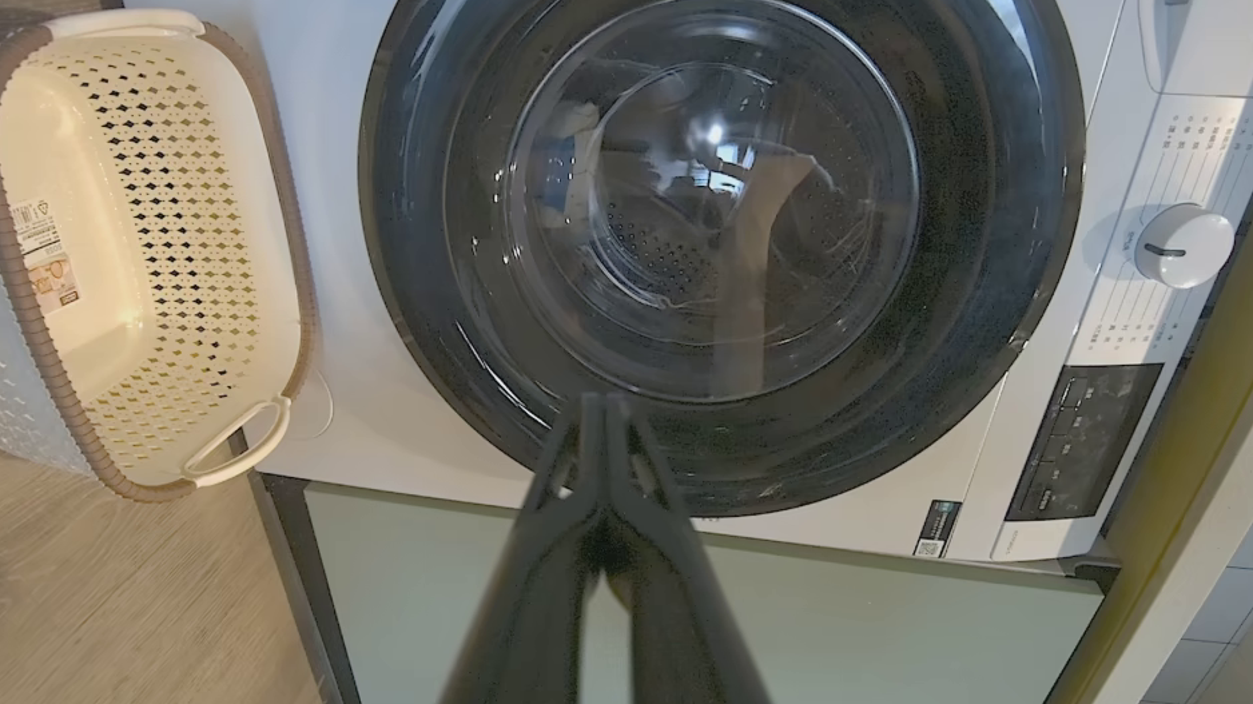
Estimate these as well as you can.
[request] Compared to 3.4 in, is the white dial wider?
[reply] no
[request] What's the distance between the door and the dark control panel in inches?
[reply] 10.3 in
[request] Say which is more distant from the camera: the white dial or the dark control panel.
[reply] the dark control panel
